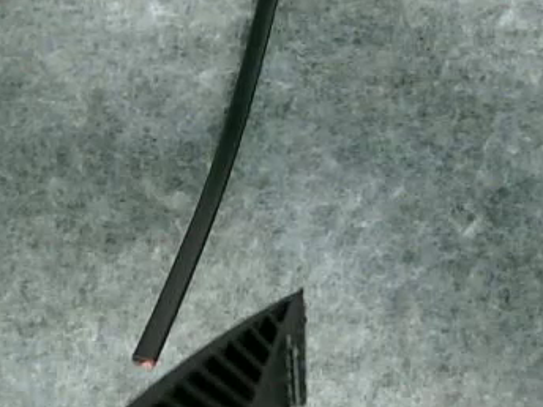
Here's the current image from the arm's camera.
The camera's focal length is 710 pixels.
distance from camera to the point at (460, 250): 19 centimetres.
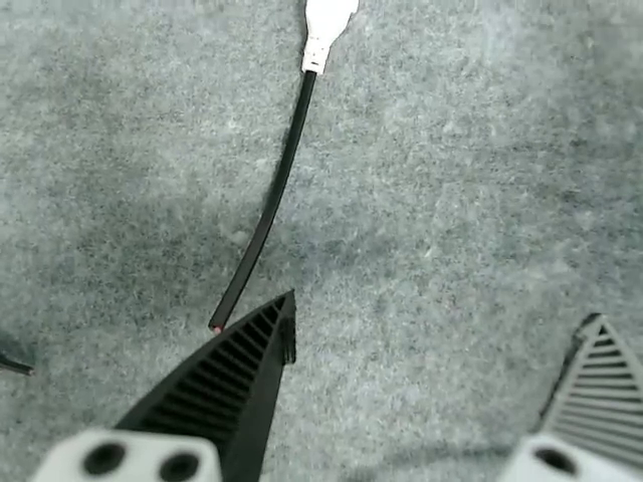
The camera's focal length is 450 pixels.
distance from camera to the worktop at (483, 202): 19 centimetres.
